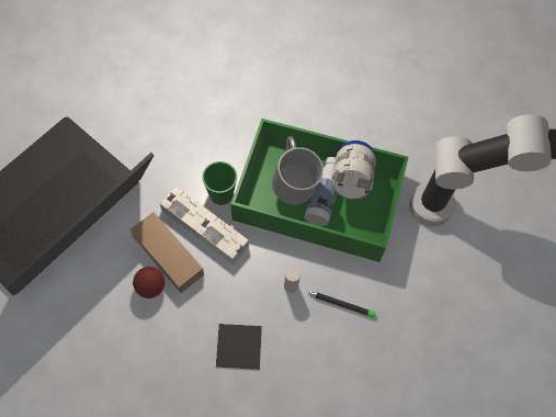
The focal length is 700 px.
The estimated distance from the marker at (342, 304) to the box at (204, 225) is 0.30 m.
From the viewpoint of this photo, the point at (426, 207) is 1.38 m away.
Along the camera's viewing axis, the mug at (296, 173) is 1.38 m out.
